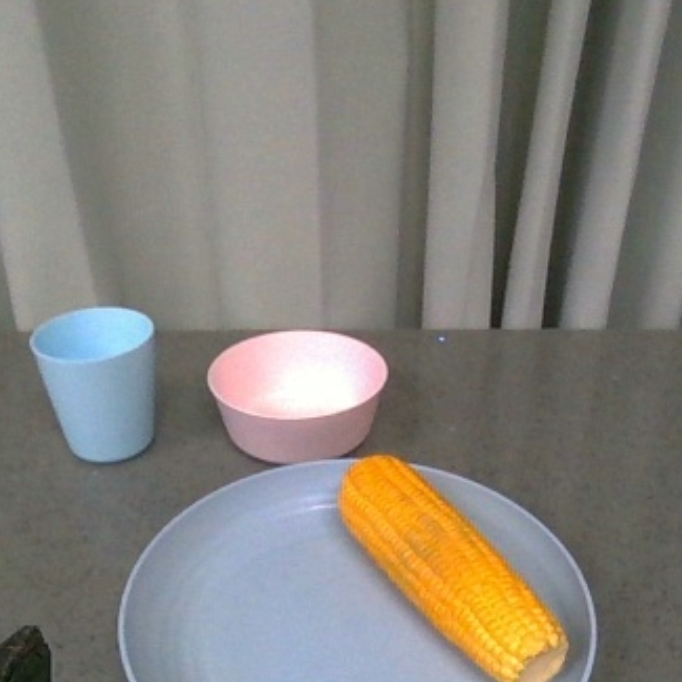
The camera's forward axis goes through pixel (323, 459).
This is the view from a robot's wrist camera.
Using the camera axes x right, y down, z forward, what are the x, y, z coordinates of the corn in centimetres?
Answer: (4.7, 3.9, 41.1)
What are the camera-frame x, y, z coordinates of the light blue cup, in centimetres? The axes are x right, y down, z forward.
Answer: (-13.5, -4.6, 52.0)
